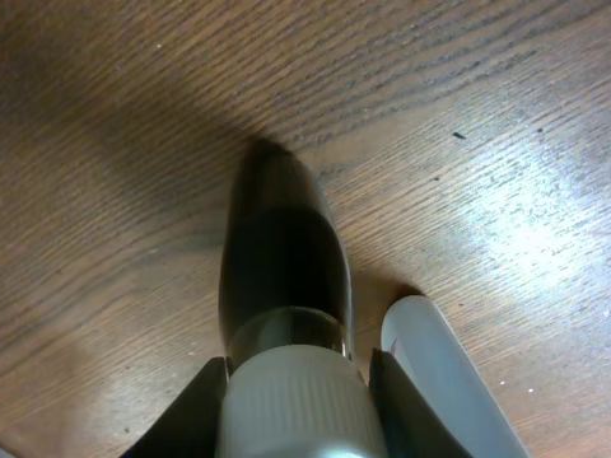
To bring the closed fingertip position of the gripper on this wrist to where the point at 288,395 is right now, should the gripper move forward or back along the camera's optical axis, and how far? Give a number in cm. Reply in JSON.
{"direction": "back", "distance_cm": 2.7}

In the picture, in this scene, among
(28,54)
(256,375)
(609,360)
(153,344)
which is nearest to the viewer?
(256,375)

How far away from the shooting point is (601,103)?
157 millimetres

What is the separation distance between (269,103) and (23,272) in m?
0.126

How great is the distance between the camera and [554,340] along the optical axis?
0.683 feet

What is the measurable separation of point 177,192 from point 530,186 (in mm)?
140

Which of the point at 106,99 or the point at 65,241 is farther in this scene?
the point at 65,241

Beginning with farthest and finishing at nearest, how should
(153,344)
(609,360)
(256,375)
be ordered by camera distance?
(609,360)
(153,344)
(256,375)

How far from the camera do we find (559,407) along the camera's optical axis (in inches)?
9.10

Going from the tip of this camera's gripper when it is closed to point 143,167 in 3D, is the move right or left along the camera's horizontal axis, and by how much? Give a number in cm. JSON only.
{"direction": "left", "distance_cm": 5.5}

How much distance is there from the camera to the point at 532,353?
211mm

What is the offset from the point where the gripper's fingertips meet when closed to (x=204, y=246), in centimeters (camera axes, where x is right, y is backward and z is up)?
(-3.6, -7.4, 2.7)

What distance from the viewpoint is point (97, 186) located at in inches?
6.07

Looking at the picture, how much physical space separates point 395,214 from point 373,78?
54mm

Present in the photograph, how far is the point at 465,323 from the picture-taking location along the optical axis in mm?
199

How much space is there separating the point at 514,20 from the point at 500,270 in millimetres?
100

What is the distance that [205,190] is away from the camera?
0.158 m

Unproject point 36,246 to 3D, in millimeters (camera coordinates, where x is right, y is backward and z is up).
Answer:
(-111, -163, -7)

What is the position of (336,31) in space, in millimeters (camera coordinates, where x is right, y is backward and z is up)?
(10, -138, 66)

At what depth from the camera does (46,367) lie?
0.191 m

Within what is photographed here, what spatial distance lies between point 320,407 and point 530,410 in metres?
0.215

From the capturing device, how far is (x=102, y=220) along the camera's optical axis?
160mm

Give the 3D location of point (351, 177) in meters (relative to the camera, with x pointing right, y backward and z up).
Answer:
(0.018, -0.162, 0.020)

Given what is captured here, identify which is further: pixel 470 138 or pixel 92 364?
pixel 92 364

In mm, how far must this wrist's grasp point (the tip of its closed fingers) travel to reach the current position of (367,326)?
107

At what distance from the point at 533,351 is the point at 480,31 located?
155mm

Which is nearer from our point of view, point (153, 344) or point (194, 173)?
point (194, 173)
